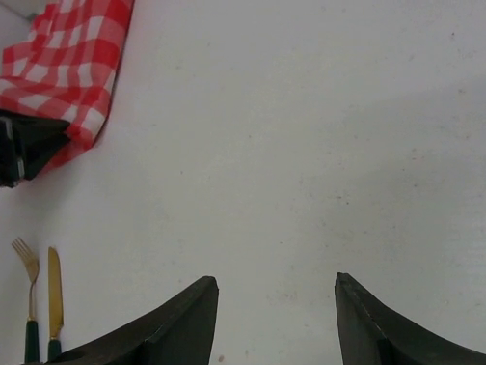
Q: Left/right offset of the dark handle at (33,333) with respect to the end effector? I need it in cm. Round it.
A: Left by 29 cm.
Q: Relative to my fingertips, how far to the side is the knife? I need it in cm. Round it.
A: Left by 25 cm.
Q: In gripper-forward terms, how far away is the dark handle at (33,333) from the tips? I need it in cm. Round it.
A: 11 cm.
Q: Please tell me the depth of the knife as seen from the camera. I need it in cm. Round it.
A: 41 cm.
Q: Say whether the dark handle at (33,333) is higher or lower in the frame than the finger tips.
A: Lower.
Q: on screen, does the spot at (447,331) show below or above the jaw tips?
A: Below.
